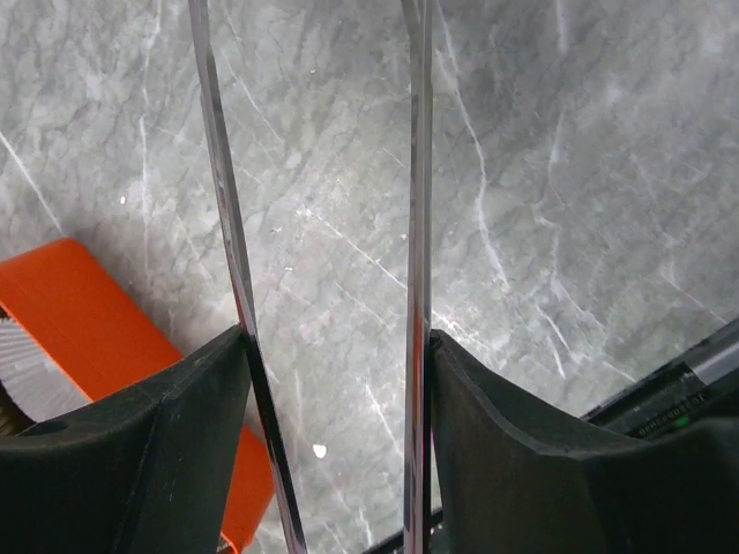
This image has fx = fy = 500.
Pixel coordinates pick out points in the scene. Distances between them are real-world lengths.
Now find how far the spot at pixel column 214, row 329 is from the spot at pixel column 15, row 28. Tell me briefly.
Answer:
~0.183 m
Let me check the distance from the spot at pixel column 278, row 377 to the spot at pixel column 598, row 402. Tell me briefly.
Answer:
About 0.171 m apart.
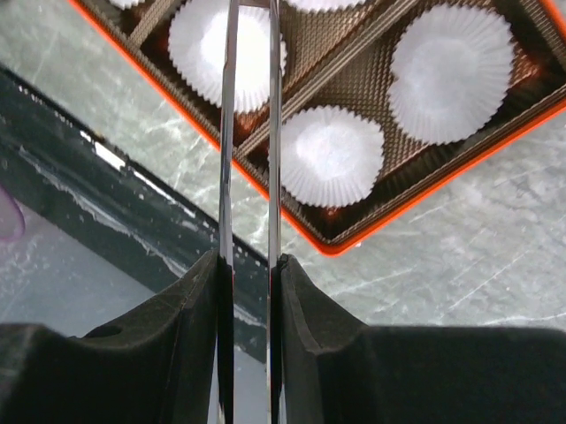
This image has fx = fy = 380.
Now find how far the spot at pixel column 395, row 140 is from the spot at pixel column 169, row 200. Tell me briefly.
Answer:
~0.212 m
Let me check the distance from the spot at pixel column 210, row 265 to the spot at pixel column 225, row 316. Tell me briefly.
Answer:
About 0.022 m apart.
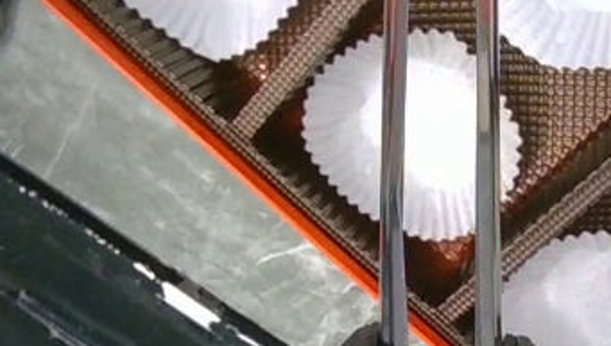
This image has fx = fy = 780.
Now find how far the spot at pixel column 291, row 325 is from the spot at pixel column 17, row 117. Tell me briefly.
Answer:
~0.157 m
Let me check the distance from the spot at pixel column 146, row 169 to the spot at pixel column 543, row 242. Tell me briefly.
Answer:
About 0.192 m apart.
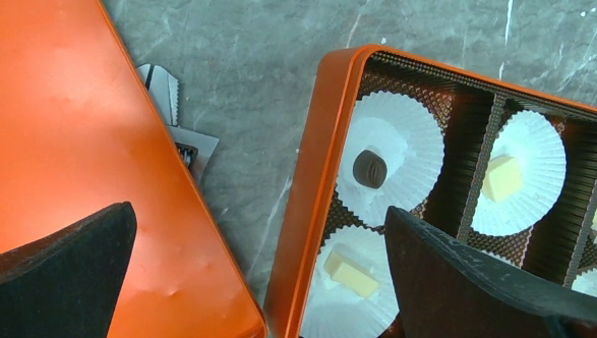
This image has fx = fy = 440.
Now find how far the spot at pixel column 340, row 153 is from the spot at pixel column 273, row 229. Tell me briefly.
Answer:
~0.083 m
Let me check the distance from the spot at pixel column 539, row 80 to the spot at pixel column 535, row 27. Tell me briefly.
Answer:
About 0.040 m apart.
